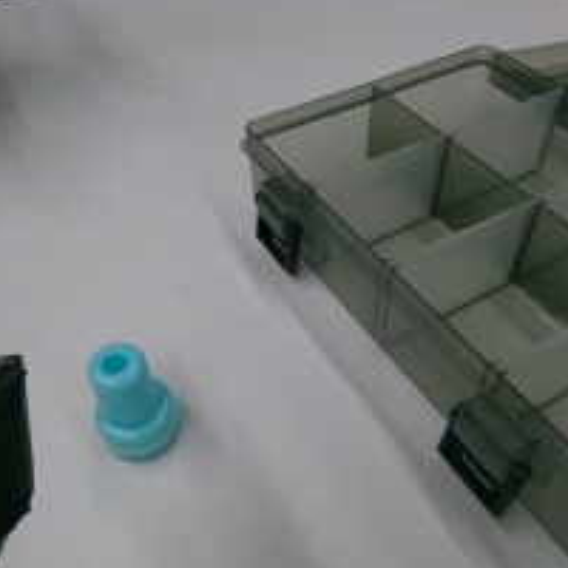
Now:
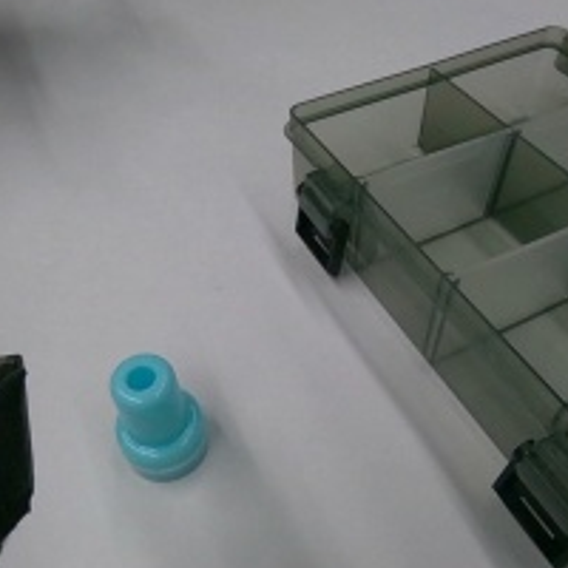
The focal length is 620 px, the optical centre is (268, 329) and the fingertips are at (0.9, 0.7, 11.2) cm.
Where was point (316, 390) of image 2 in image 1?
[278, 375]
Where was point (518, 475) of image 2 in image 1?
[456, 435]
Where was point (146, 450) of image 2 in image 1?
[121, 431]
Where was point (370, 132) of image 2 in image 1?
[322, 144]
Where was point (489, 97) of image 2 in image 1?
[427, 110]
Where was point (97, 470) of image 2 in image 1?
[79, 455]
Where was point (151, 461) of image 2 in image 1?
[127, 442]
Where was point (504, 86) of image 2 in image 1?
[440, 99]
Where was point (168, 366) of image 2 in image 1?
[139, 353]
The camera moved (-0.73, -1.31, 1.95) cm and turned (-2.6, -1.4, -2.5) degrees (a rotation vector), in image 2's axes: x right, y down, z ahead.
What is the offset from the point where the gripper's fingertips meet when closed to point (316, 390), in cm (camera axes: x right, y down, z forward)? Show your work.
Same point in image 1: (278, 375)
Lens distortion: small
With the camera's turn undone = (278, 375) rotated by (2.6, 1.4, 2.5) degrees = (292, 348)
Shift in y = 348 - 390 = -42 px
Pixels from centre = 348 - 329 = 19 px
Depth = (focal length * move down - pixels from centre * move ahead) / shift = (620 * (-1.31) - 19 * 1.95) / (-42) = (-812.2 - 37.05) / (-42) = -849.25 / (-42) = 20.2 cm
Right of the camera = (x - centre x) * depth / focal length = (316 - 268) * 20.2 / 620 = 1.6 cm
Down from the camera = (y - centre y) * depth / focal length = (390 - 329) * 20.2 / 620 = 2.0 cm
Offset = (right, down, depth) - fingertips = (1.6, 2.0, 20.2) - (0.9, 0.7, 11.2) = (0.7, 1.3, 9.0) cm
Would the fingertips close on that exact spot? no
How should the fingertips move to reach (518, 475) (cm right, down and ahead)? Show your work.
Same point in image 1: (456, 435)
Lens distortion: small
With the camera's turn undone = (456, 435) rotated by (2.6, 1.4, 2.5) degrees = (467, 415)
Shift in y = 415 - 475 = -60 px
Pixels from centre = 415 - 329 = 86 px
Depth = (focal length * move down - pixels from centre * move ahead) / shift = (620 * (-1.31) - 86 * 1.95) / (-60) = (-812.2 - 167.7) / (-60) = -979.9 / (-60) = 16.3 cm
Right of the camera = (x - centre x) * depth / focal length = (518 - 268) * 16.3 / 620 = 6.6 cm
Down from the camera = (y - centre y) * depth / focal length = (475 - 329) * 16.3 / 620 = 3.8 cm
Offset = (right, down, depth) - fingertips = (6.6, 3.8, 16.3) - (0.9, 0.7, 11.2) = (5.7, 3.1, 5.1) cm
Would the fingertips close on that exact spot? no
